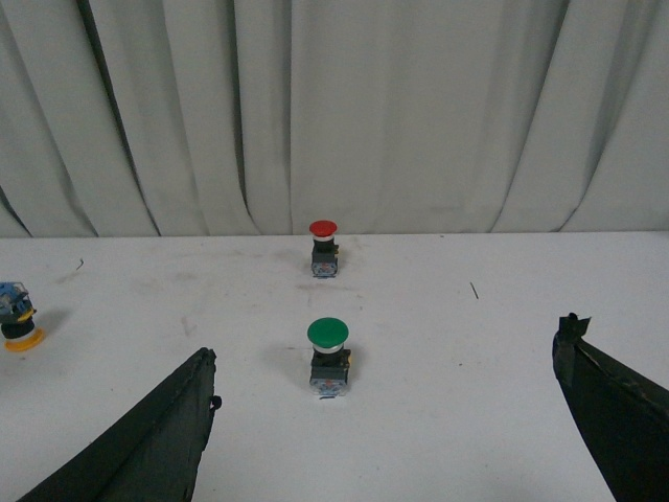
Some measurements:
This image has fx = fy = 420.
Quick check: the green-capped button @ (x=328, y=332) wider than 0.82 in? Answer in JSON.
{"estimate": true}
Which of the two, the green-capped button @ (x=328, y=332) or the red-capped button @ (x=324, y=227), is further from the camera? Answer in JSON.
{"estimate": "red-capped button"}
